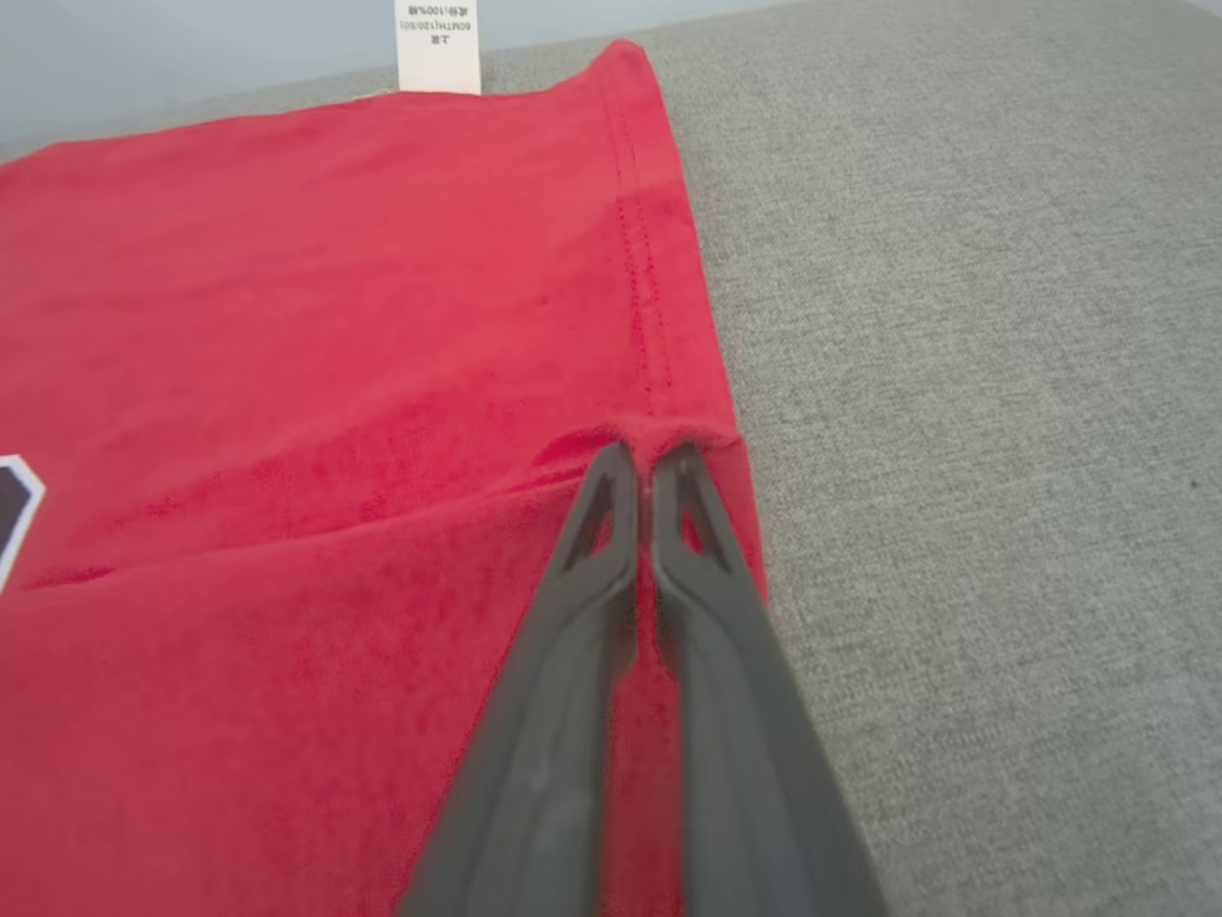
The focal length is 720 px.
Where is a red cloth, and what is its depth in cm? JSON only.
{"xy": [308, 324], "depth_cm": 17.2}
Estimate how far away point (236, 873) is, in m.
0.107
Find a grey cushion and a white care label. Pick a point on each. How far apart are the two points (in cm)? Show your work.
Grey cushion: pixel (1175, 398), depth ≈ 15.6 cm
White care label: pixel (439, 27), depth ≈ 22.2 cm
Offset across the image ≈ 21.8 cm
Depth offset = 22.2 - 15.6 = 6.6 cm
Straight-line distance = √(offset across the image² + depth offset²) = √(21.8² + 6.6²) = 22.8 cm
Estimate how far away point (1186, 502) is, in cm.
14.1
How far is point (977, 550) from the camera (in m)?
0.135
